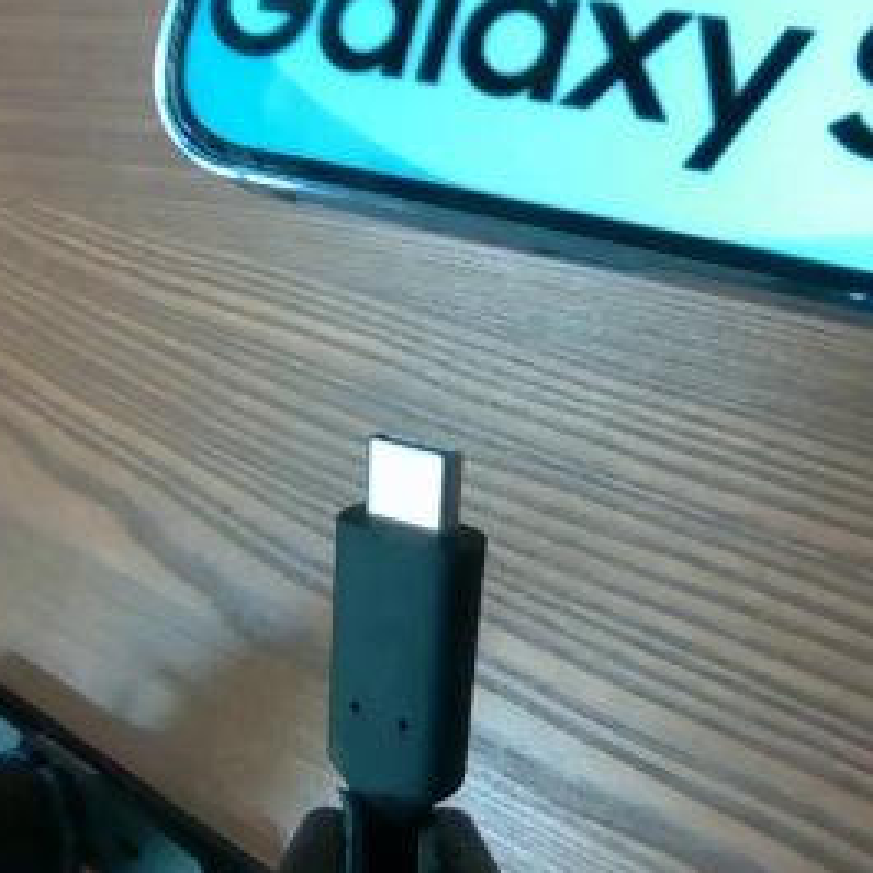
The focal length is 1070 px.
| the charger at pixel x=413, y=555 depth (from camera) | 0.09 m. |
